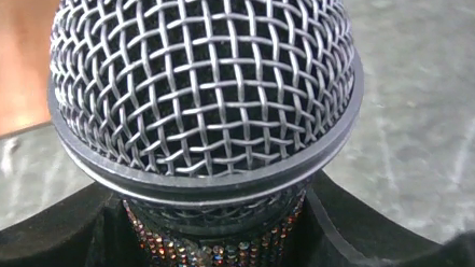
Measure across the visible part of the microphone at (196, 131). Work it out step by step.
Physical size ~ 4.2 cm
Opposite edges: (56, 131), (350, 131)
Size in the image = 350 - 56 = 294 px
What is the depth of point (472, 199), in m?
0.27
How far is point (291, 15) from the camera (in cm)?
6.1
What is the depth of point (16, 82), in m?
0.35
